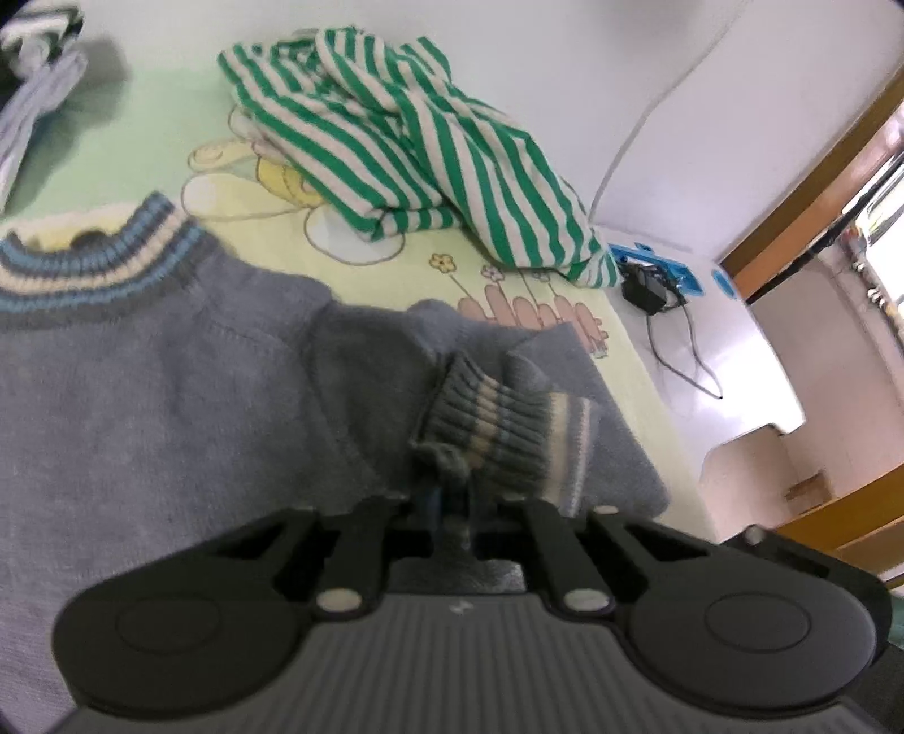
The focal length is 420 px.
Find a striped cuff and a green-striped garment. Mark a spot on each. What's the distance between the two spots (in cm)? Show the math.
Striped cuff: pixel (487, 434), depth: about 17.1 cm
Green-striped garment: pixel (372, 121), depth: about 25.7 cm
Gap in the image plane: about 22.1 cm
Depth gap = 25.7 - 17.1 = 8.6 cm
Distance = sqrt(gap in the image plane^2 + depth gap^2) = sqrt(22.1^2 + 8.6^2) = 23.7 cm
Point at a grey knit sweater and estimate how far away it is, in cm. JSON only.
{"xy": [183, 393], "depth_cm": 14.2}
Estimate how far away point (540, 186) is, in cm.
27.0
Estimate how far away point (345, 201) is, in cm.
24.2
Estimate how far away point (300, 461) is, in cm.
15.8
